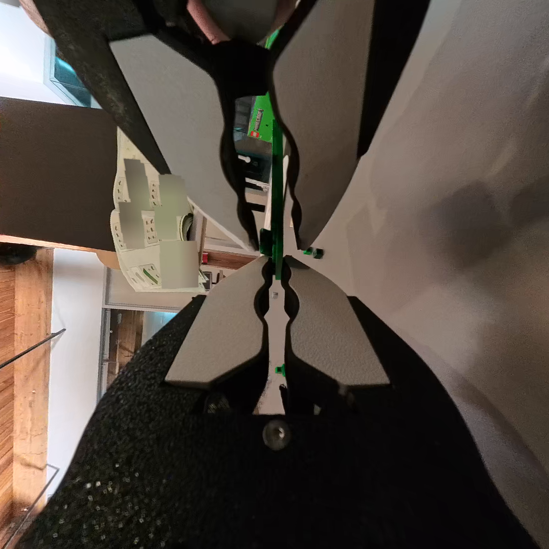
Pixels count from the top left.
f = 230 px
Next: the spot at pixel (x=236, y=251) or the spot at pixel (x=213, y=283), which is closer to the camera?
spot at pixel (x=213, y=283)
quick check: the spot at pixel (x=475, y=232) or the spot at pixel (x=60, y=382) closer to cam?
spot at pixel (x=475, y=232)
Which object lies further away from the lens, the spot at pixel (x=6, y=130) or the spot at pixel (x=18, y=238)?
spot at pixel (x=18, y=238)
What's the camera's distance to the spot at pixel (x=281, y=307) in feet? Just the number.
1.3
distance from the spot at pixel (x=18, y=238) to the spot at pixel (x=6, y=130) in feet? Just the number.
7.9
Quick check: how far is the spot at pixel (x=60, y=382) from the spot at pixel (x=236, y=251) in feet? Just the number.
11.1
